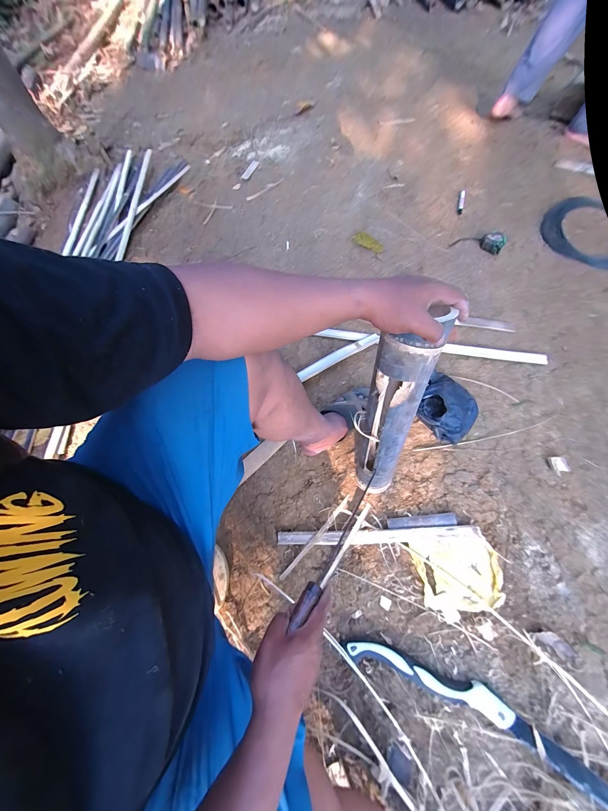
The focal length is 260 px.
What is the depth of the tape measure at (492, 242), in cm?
98.4
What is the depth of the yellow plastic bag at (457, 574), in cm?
61.2
